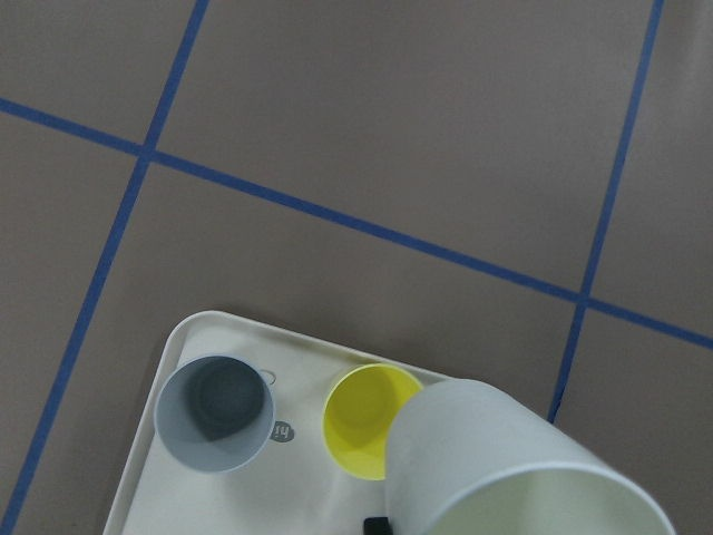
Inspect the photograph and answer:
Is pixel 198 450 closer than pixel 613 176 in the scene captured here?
Yes

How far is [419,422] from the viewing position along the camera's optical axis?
17.1 centimetres

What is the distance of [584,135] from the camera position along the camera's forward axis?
0.483 meters

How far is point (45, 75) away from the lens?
41.7 centimetres

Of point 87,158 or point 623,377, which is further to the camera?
point 623,377

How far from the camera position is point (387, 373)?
430 mm

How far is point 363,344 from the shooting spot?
1.441 ft

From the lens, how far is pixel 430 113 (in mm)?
463

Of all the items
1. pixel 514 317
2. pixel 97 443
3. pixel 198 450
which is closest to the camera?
pixel 198 450

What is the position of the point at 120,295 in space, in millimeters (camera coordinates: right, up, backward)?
(-189, -20, -414)

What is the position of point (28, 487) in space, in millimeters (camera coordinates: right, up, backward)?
(-251, -166, -393)

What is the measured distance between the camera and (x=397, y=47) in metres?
0.463

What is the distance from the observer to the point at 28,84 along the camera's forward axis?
1.360 ft

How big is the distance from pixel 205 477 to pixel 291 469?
0.068 metres

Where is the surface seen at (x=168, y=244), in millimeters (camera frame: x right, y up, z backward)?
(-153, 21, -422)

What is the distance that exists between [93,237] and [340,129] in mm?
222

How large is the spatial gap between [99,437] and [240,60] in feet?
1.074

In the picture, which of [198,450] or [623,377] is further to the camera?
[623,377]

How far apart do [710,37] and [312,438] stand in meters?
0.543

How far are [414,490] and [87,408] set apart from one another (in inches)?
13.54

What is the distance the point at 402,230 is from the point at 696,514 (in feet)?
1.235

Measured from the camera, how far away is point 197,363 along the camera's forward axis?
363mm

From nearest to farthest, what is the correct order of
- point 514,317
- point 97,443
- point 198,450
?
point 198,450 < point 97,443 < point 514,317
